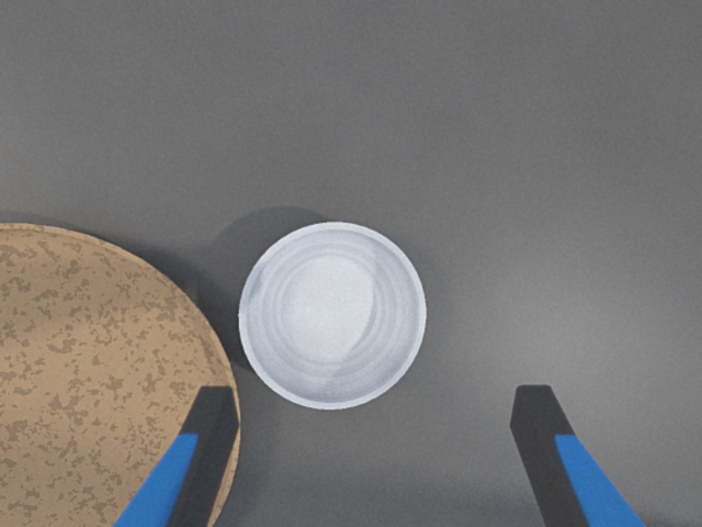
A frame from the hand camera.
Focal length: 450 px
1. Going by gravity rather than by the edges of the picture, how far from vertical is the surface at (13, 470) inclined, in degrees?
Approx. 90 degrees.
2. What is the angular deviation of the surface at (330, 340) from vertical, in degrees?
Approx. 90 degrees.
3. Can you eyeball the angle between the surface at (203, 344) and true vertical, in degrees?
Approx. 58 degrees.
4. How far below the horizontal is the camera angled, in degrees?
Approx. 80 degrees.
